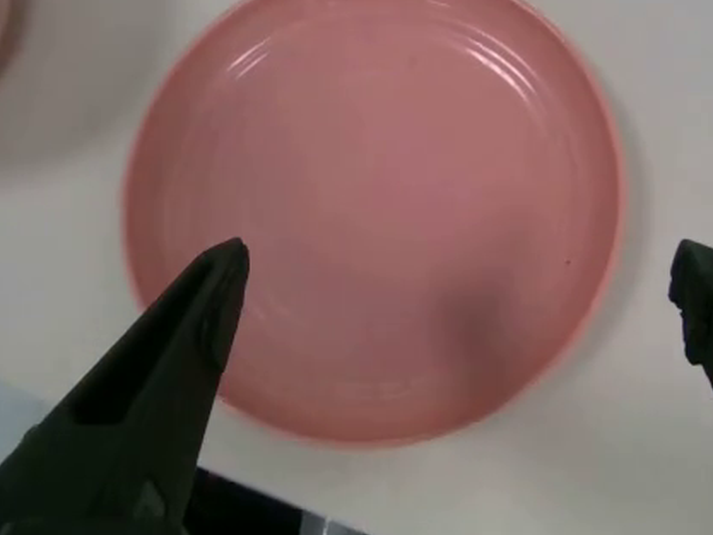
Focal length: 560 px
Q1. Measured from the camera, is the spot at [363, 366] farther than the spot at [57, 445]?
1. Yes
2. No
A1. 1. Yes

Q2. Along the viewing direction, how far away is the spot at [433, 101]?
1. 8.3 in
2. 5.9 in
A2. 1. 8.3 in

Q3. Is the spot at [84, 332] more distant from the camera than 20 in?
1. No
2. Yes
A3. 1. No

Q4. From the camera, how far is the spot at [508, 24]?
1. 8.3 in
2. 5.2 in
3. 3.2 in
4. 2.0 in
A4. 1. 8.3 in

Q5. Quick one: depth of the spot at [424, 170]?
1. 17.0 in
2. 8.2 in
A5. 2. 8.2 in

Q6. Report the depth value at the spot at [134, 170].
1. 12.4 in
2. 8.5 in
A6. 2. 8.5 in

